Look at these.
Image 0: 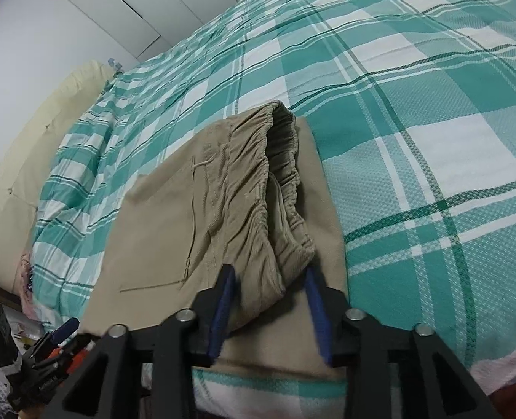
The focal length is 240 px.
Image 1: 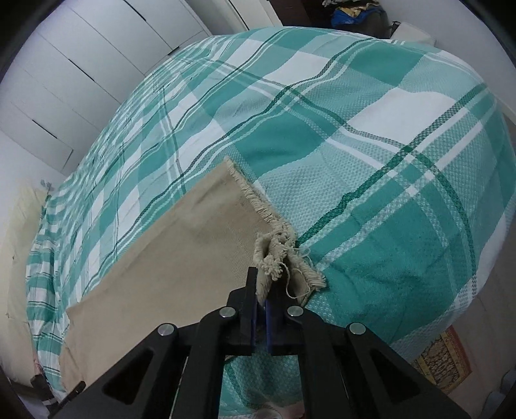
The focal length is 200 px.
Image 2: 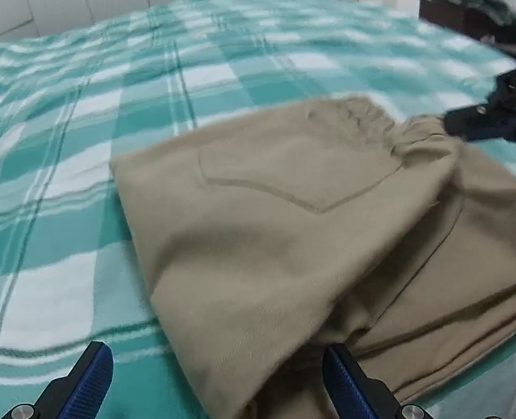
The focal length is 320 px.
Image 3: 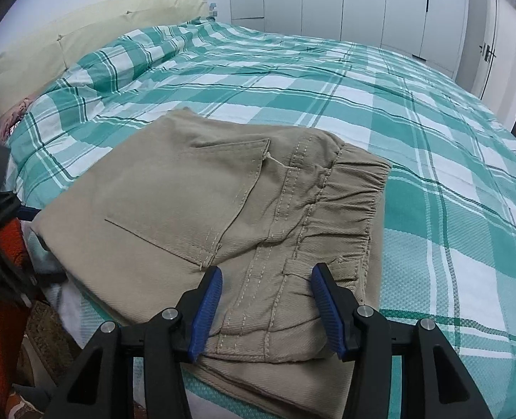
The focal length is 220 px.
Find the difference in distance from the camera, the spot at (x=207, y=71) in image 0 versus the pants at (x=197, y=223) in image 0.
11.5 inches

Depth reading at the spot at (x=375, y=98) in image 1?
5.2 inches

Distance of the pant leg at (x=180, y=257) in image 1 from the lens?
6.4 inches

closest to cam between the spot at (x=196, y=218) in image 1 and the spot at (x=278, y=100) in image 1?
the spot at (x=196, y=218) in image 1

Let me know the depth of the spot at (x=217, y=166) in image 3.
7.1 inches

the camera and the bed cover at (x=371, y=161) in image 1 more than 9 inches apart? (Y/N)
N

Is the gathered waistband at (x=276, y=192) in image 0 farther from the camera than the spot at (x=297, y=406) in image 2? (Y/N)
Y

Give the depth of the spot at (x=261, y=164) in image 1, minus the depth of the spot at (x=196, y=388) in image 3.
3.6 inches

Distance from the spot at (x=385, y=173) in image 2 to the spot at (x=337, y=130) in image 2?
2.8 inches

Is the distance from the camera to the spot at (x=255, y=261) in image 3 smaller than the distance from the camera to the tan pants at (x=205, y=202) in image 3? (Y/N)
Y

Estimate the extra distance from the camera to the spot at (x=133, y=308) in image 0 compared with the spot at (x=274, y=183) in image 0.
1.2 inches

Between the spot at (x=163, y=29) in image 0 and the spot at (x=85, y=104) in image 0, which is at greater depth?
the spot at (x=163, y=29) in image 0

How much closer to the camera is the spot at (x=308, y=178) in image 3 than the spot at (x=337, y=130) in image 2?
3.7 inches

